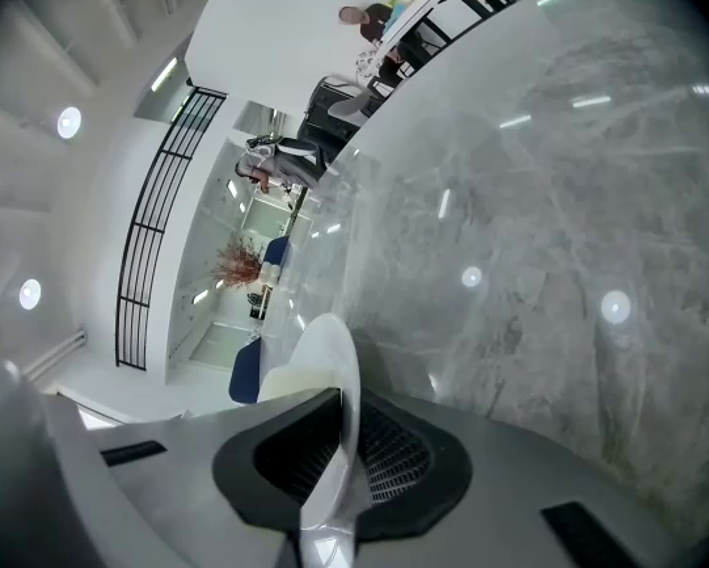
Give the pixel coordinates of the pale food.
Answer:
(290,379)

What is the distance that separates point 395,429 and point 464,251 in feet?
0.280

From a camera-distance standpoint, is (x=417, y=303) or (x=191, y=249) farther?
(x=191, y=249)

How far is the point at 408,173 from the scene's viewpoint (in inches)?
6.06

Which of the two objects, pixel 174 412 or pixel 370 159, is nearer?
pixel 370 159

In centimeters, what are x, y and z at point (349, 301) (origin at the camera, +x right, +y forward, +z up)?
(-0.5, 18.0, -1.5)

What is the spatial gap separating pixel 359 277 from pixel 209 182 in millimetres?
4379

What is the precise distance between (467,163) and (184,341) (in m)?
5.800

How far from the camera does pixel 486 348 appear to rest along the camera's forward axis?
6.8 centimetres

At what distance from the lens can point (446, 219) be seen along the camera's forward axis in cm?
10.6

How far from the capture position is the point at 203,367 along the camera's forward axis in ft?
13.058

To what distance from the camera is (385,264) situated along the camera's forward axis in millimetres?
146

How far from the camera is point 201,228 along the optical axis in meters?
3.378

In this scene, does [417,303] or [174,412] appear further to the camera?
[174,412]

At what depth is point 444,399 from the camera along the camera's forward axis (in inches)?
2.95

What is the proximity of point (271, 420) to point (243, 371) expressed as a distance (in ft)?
2.412

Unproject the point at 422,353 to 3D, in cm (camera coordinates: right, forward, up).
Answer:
(3.4, 9.4, -3.4)

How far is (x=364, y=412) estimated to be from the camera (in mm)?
86
